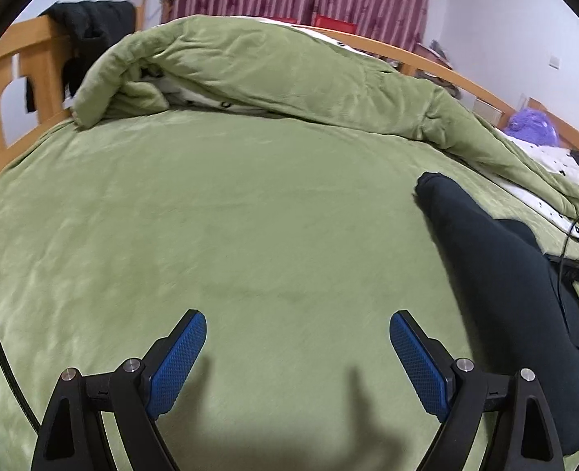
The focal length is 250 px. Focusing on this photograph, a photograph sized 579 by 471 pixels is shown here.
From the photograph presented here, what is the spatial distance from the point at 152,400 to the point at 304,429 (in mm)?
96

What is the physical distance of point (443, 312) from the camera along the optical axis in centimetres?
18.5

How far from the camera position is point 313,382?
13.6cm

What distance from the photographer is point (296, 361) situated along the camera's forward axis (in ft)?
0.48

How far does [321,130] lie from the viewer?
46.3 cm

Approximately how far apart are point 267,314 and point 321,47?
70.9cm

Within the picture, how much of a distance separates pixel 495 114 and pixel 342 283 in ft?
4.77

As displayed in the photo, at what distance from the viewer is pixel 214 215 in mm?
242

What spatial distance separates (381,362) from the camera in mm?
149

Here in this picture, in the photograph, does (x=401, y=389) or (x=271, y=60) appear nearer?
(x=401, y=389)

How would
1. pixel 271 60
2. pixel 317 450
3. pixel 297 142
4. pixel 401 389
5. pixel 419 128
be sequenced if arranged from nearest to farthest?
pixel 317 450
pixel 401 389
pixel 297 142
pixel 271 60
pixel 419 128

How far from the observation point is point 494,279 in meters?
0.16

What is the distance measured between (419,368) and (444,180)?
0.930ft

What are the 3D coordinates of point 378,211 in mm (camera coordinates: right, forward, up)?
(105, 283, 29)

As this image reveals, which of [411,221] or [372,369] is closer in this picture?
[372,369]

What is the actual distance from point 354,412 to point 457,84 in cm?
121.7

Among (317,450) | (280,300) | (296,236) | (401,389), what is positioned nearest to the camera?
(317,450)

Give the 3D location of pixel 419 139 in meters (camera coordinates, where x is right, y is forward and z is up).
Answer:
(0.324, 0.542, 0.247)

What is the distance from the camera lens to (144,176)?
28.1cm

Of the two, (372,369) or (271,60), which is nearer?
(372,369)

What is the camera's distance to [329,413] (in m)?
0.12

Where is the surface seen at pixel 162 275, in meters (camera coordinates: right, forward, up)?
(-0.101, 0.181, -0.031)

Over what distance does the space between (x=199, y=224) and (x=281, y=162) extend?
16.2 cm
